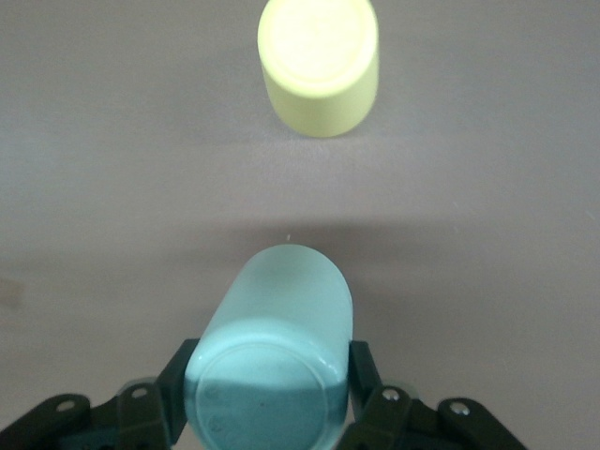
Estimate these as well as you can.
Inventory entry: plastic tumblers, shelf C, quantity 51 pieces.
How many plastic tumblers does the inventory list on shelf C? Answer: 51 pieces
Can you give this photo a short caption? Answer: A black gripper holds a pale blue cup near a pale yellow one on a grey surface.
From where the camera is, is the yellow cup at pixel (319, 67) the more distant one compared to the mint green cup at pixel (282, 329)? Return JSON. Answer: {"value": true}
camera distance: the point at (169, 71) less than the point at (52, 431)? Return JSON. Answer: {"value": false}
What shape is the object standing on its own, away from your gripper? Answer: It is roughly cylindrical, with a round, flat end.
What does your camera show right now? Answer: Your black gripper fingers are around a light blue, cup-like object, with a pale yellow one farther ahead on a plain grey surface.
